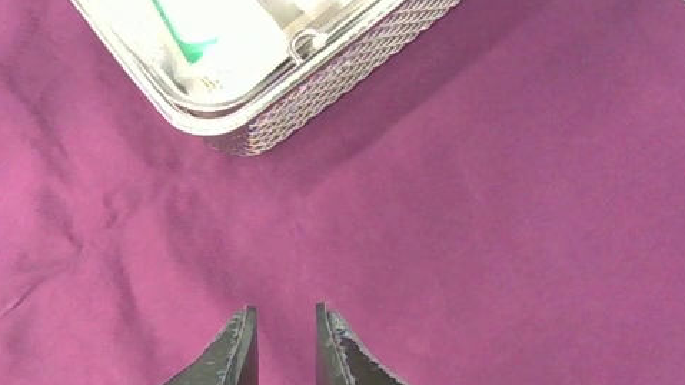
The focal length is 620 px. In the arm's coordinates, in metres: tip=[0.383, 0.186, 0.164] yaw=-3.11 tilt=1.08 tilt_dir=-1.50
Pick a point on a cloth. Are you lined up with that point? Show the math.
Cloth: pixel (595, 239)
Spot straight below the gripper: (310, 348)
Gap right in the picture ≈ 0.137 m
Gap up in the picture ≈ 0.051 m
Picture right, in the arm's axes = (cos(yaw), sin(yaw)) = (cos(-3.11), sin(-3.11)) = (-1.000, -0.032)
Picture up, in the arm's axes = (-sin(yaw), cos(yaw)) = (0.032, -1.000)
Move = gap right · picture right + gap up · picture up = 0.137 · (-1.000, -0.032) + 0.051 · (0.032, -1.000) = (-0.135, -0.055) m
Goal = tip + move = (0.383, 0.186) + (-0.135, -0.055) = (0.248, 0.131) m
Length of the move = √((-0.135)² + (-0.055)²) = 0.146 m
Lined up (within 0.02 m)? 0.146 ≥ 0.02, so no
